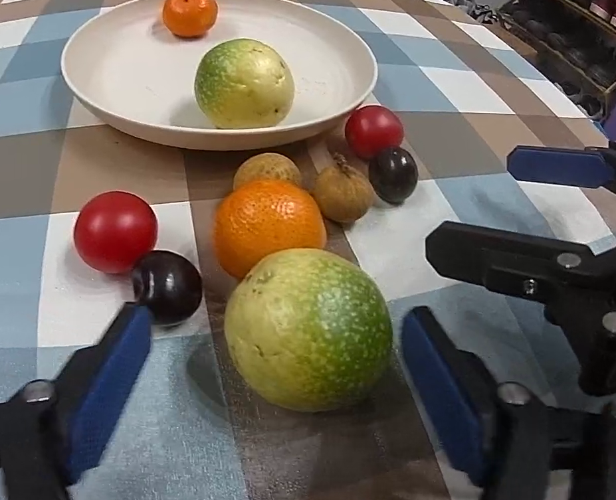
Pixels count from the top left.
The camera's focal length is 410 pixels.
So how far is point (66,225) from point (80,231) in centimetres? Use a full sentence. The 3D distance between point (66,225) and point (80,231) comes to 3.9 cm.
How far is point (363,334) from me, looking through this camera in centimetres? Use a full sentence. The camera is separated from point (363,334) by 12.0 cm.
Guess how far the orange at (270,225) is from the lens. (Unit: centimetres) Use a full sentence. The orange at (270,225) has a depth from the camera of 15.1 cm.
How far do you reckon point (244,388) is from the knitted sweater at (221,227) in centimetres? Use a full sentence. I don't see the knitted sweater anywhere in the frame.
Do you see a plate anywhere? yep
